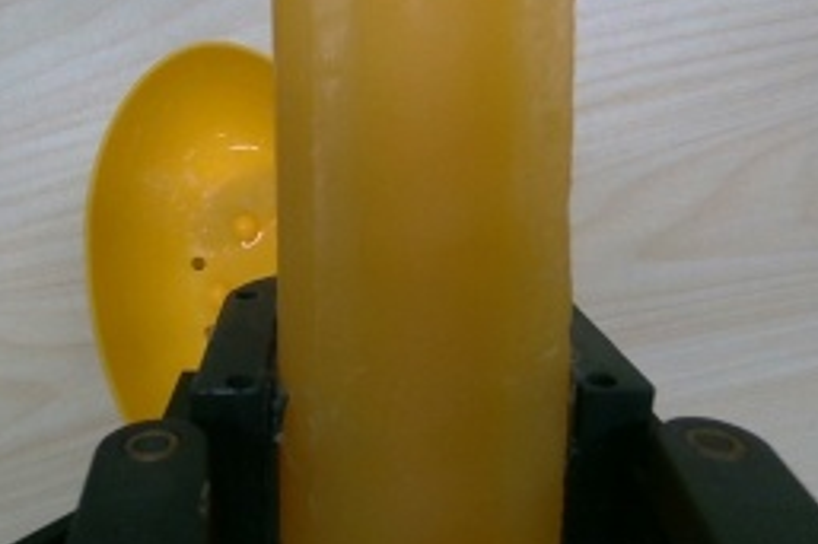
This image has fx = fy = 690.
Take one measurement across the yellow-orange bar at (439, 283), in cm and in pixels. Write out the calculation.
Actual size ~ 3.1 cm
Edge pixels: (281, 283), (568, 283)
Size in the image = 568 - 281 = 287 px
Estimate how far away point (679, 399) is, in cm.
23.7
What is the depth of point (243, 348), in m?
0.087
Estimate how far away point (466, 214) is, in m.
0.068
